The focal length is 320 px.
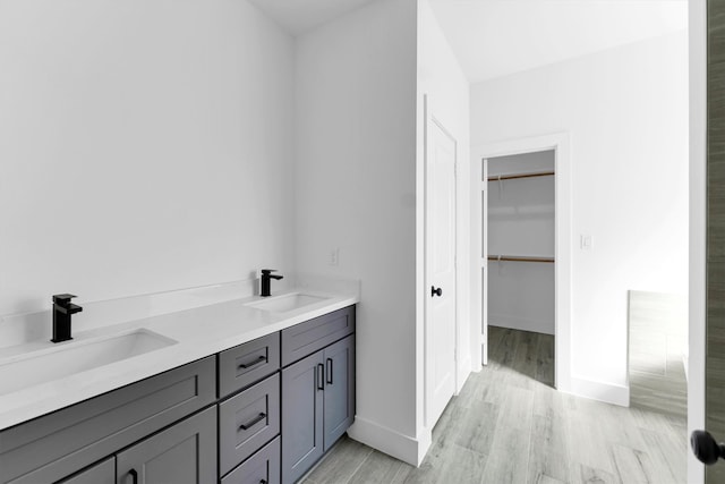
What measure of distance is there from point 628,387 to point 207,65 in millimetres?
3532

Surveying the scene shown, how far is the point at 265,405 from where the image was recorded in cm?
137

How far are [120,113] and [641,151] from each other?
324cm

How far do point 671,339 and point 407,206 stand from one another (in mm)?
2157

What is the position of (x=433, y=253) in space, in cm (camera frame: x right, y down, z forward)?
(45, 7, 206)

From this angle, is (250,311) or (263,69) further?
(263,69)

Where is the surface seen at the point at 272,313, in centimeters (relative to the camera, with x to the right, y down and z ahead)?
(-44, 35, 158)

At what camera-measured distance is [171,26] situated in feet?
5.20

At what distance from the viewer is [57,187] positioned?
1.23m

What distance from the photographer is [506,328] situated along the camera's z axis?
4.25 metres

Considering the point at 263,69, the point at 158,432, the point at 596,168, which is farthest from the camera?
the point at 596,168

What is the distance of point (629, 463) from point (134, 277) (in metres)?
2.75

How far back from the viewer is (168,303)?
157 cm

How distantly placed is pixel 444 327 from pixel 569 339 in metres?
1.11

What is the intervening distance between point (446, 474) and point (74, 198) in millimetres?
2160

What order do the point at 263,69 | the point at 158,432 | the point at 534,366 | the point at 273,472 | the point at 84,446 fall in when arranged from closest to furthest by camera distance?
the point at 84,446, the point at 158,432, the point at 273,472, the point at 263,69, the point at 534,366

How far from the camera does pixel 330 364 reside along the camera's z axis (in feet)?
5.72

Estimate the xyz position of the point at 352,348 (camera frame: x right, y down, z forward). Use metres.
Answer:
(-0.06, 0.65, 1.95)

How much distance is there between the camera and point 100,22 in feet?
4.40

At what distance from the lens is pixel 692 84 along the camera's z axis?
735 millimetres

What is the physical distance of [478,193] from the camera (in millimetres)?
2980

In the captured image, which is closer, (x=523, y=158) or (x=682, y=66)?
(x=682, y=66)

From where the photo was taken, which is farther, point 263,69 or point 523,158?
point 523,158
